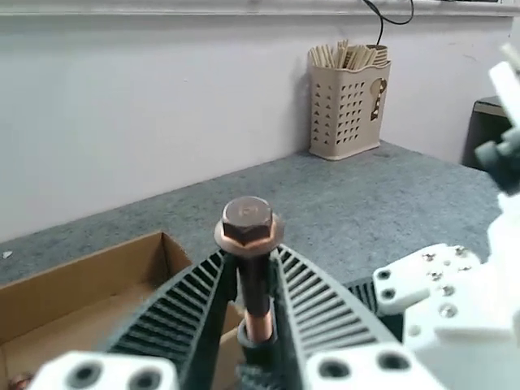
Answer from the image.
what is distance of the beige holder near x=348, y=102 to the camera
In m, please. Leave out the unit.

0.615

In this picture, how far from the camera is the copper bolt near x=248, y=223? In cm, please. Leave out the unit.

10.4

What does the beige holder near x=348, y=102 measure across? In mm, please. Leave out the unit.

132

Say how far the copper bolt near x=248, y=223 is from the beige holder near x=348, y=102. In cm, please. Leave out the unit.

55.7

